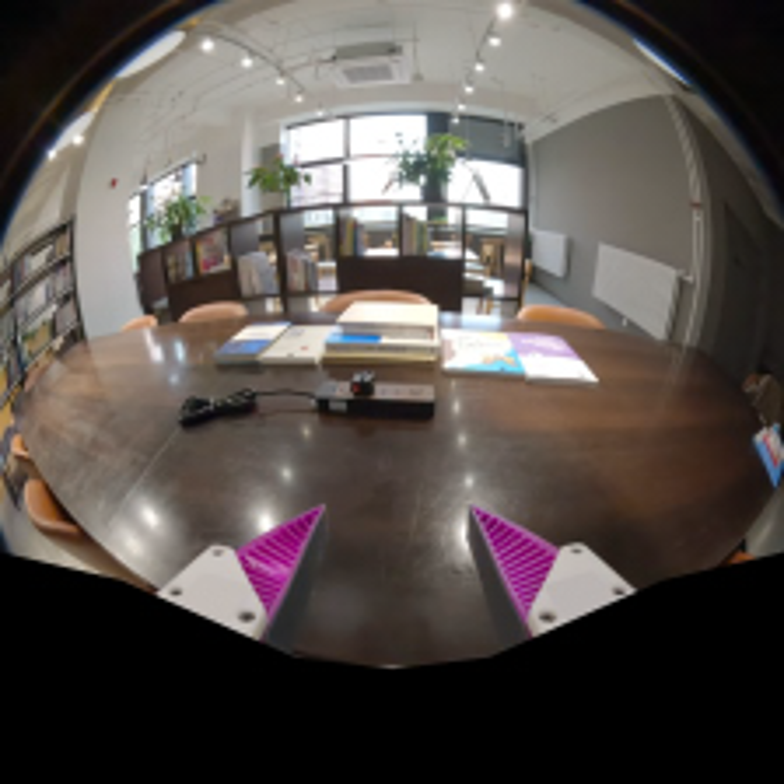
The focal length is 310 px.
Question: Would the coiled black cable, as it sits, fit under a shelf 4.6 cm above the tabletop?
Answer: yes

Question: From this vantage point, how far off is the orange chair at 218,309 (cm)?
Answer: approx. 121.3 cm

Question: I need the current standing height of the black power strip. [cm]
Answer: approx. 3.0 cm

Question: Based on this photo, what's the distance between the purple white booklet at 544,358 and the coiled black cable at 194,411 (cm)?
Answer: approx. 82.0 cm

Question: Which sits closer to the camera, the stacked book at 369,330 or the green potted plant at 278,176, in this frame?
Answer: the stacked book

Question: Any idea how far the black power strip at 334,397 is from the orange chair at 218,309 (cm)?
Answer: approx. 103.5 cm

